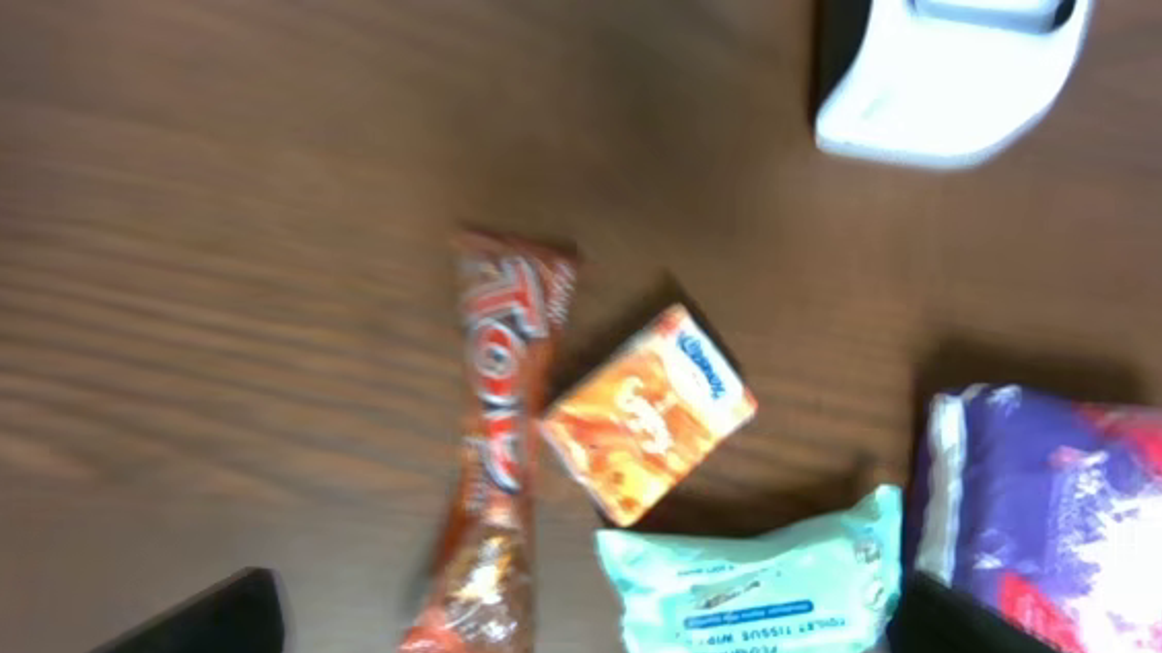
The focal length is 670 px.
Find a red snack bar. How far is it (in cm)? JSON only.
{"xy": [468, 641], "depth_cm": 24.6}
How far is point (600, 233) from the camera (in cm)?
28.8
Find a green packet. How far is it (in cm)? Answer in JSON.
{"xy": [753, 610], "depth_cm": 24.6}
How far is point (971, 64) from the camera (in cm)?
25.1
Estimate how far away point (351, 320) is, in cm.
27.0
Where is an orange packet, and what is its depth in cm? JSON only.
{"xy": [662, 402], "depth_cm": 25.6}
